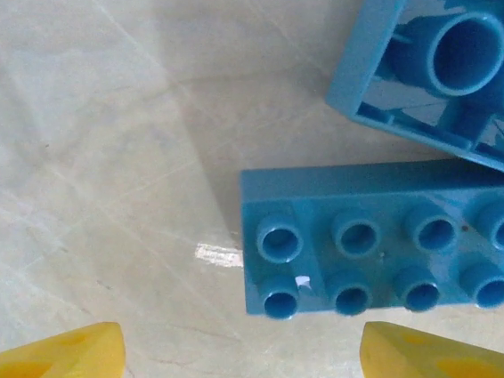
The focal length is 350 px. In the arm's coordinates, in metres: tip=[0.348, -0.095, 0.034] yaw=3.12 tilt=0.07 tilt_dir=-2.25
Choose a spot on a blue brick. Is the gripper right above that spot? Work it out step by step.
Blue brick: at (379, 260)
Where the gripper would land: (239, 301)
Offset right in the picture ≈ 0.031 m
Offset up in the picture ≈ 0.027 m
Picture right, in the arm's axes = (cos(yaw), sin(yaw)) = (cos(3.12), sin(3.12)) = (-1.000, 0.022)
Picture up, in the arm's axes = (-sin(yaw), cos(yaw)) = (-0.022, -1.000)
Move = offset right × picture right + offset up × picture up = 0.031 × (-1.000, 0.022) + 0.027 × (-0.022, -1.000) = (-0.032, -0.026) m
New position = tip + move = (0.348, -0.095) + (-0.032, -0.026) = (0.316, -0.121) m
Distance to move = √((-0.032)² + (-0.026)²) = 0.041 m
Lined up (within 0.02 m)? 0.041 ≥ 0.02, so no
